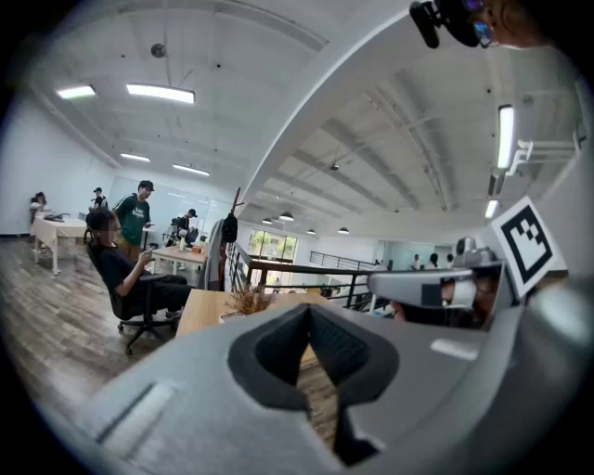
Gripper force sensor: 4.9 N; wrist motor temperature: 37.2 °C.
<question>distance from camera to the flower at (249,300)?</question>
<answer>About 2 ft</answer>
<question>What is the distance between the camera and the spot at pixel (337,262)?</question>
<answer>About 21 ft</answer>
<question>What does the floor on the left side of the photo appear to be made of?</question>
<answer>The floor appears to be made of wood or wood-look planks.</answer>
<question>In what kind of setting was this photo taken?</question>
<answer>The photo was taken in a large indoor room with white walls, a high white ceiling and several people in it.</answer>
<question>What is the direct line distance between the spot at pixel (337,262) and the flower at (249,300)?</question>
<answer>About 20 ft</answer>
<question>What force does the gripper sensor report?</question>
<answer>4.9 N.</answer>
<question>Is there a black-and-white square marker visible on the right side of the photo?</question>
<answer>Yes, a black-and-white square marker is visible on the right side.</answer>
